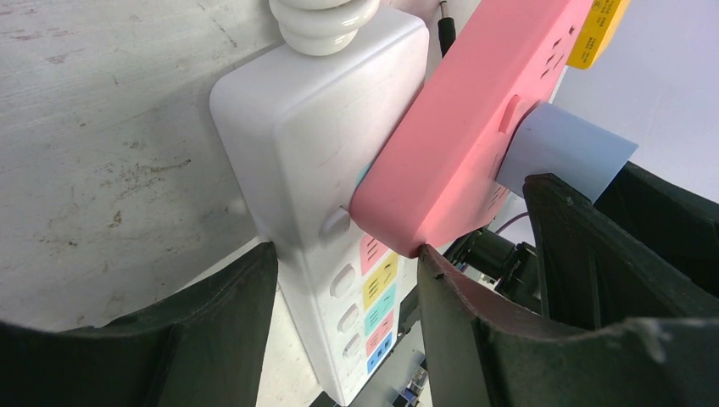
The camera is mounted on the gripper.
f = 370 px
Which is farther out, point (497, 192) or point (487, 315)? point (497, 192)
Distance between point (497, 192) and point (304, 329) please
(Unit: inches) 5.0 inches
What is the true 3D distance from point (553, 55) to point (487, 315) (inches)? 4.7 inches
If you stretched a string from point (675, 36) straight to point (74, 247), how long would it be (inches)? 28.5 inches
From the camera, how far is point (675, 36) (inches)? 20.4 inches
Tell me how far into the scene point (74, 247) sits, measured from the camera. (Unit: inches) 3.8 inches
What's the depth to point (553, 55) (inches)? 5.7 inches
